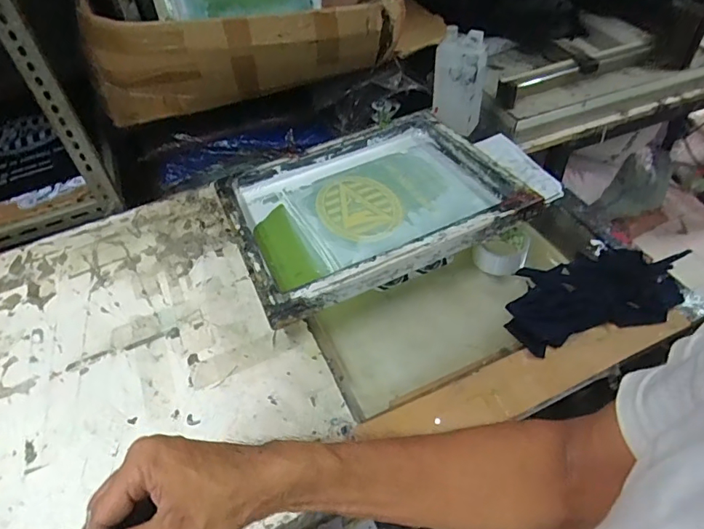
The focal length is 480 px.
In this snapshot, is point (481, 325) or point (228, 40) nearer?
point (481, 325)

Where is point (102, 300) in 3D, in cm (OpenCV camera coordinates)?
(-43.7, 6.3, 84.2)

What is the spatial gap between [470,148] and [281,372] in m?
0.564

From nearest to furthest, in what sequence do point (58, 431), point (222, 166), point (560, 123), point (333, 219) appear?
point (58, 431) < point (333, 219) < point (560, 123) < point (222, 166)

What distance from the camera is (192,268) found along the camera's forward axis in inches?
34.27

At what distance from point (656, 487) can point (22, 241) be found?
3.540ft

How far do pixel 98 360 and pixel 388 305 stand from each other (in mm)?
479

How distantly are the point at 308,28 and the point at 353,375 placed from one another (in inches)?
24.33

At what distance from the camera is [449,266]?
85.0 centimetres

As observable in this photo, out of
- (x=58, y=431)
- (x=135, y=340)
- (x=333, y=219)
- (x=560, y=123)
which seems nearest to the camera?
(x=58, y=431)

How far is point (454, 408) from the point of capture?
26.20 inches

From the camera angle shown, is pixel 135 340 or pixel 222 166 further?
pixel 222 166

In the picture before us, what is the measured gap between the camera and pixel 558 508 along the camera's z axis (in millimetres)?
344

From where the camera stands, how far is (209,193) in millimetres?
988

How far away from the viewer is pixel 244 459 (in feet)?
1.002

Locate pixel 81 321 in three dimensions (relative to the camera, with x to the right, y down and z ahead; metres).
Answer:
(-0.459, 0.098, 0.816)

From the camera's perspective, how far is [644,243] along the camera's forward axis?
1813 mm

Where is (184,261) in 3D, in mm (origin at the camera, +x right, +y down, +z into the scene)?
(-309, -5, 883)

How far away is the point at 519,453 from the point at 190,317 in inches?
23.88

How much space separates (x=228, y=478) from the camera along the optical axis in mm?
294

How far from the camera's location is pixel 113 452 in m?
0.666

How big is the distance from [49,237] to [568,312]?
0.966 m
